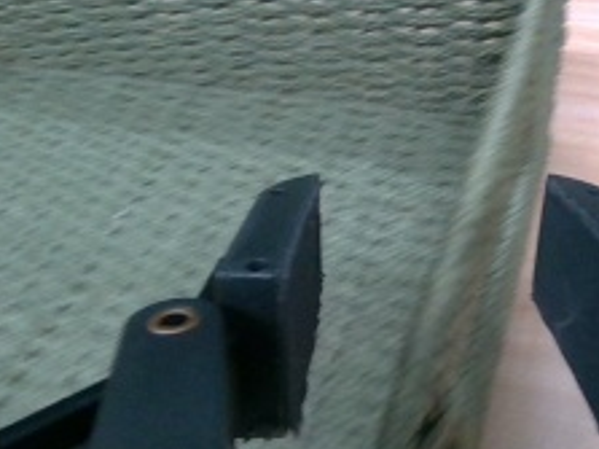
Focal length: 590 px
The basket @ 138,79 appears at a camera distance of 0.353 m.
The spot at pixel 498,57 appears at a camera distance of 0.252 m.
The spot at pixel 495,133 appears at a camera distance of 0.120 m.
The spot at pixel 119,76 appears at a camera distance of 0.358 m.
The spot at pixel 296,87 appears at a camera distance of 0.310 m.
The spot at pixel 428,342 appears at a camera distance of 0.097 m.
